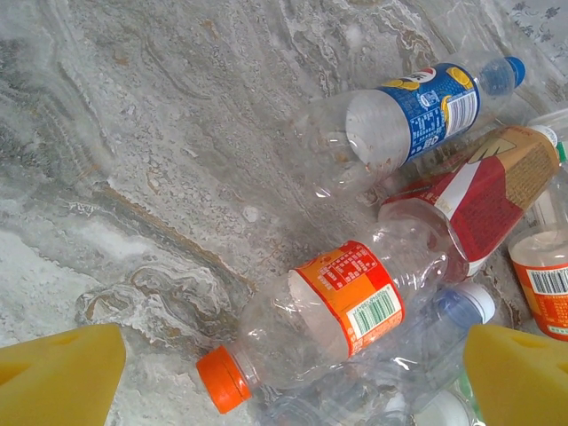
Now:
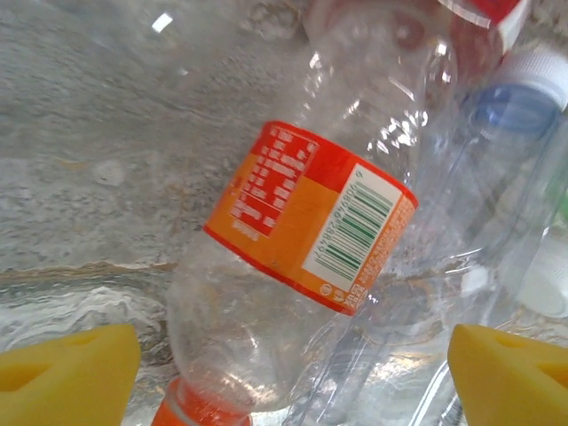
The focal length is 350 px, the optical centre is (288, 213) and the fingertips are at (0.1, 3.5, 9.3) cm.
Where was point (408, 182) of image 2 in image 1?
[405, 306]
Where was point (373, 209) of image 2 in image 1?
[386, 307]
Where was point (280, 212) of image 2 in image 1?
[347, 283]
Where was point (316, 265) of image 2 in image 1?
[352, 316]
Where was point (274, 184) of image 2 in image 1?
[349, 269]
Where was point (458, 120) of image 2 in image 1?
[433, 296]
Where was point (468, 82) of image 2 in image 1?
[445, 280]
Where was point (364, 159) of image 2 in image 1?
[393, 283]
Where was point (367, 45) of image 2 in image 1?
[414, 237]
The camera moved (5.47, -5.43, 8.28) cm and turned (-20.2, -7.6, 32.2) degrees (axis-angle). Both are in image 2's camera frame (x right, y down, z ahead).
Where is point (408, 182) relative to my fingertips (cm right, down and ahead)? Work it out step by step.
Same point in image 1: (405, 306)
Lens distortion: small
Without the rotation = (405, 306) rotated by (20.2, 7.6, -32.2) degrees = (457, 94)
Shift in y = 94 - 182 = -88 px
Pixels from centre = 94 - 213 = -119 px
Depth = (focal length * move down - pixels from centre * move ahead) / shift = (350 * (-5.43) - (-119) * 8.28) / (-88) = (-1900.5 - (-985.32)) / (-88) = -915.18 / (-88) = 10.4 cm
Right of the camera = (x - centre x) * depth / focal length = (408 - 288) * 10.4 / 350 = 3.6 cm
Down from the camera = (y - centre y) * depth / focal length = (182 - 213) * 10.4 / 350 = -0.9 cm
From the fingertips = (right, down, depth) - fingertips = (3.6, -0.9, 10.4) - (0.1, 3.5, 9.3) = (3.5, -4.4, 1.1) cm
If I closed now, would that point be between the fingertips? no
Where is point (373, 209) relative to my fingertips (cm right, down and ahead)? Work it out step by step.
Same point in image 1: (386, 307)
Lens distortion: small
Without the rotation = (386, 307) rotated by (20.2, 7.6, -32.2) degrees = (439, 106)
Shift in y = 106 - 209 = -103 px
Pixels from centre = 106 - 213 = -107 px
Depth = (focal length * move down - pixels from centre * move ahead) / shift = (350 * (-5.43) - (-107) * 8.28) / (-103) = (-1900.5 - (-885.96)) / (-103) = -1014.54 / (-103) = 9.8 cm
Right of the camera = (x - centre x) * depth / focal length = (373 - 288) * 9.8 / 350 = 2.4 cm
Down from the camera = (y - centre y) * depth / focal length = (209 - 213) * 9.8 / 350 = -0.1 cm
From the fingertips = (right, down, depth) - fingertips = (2.4, -0.1, 9.8) - (0.1, 3.5, 9.3) = (2.3, -3.6, 0.5) cm
If I closed now, would that point be between the fingertips? no
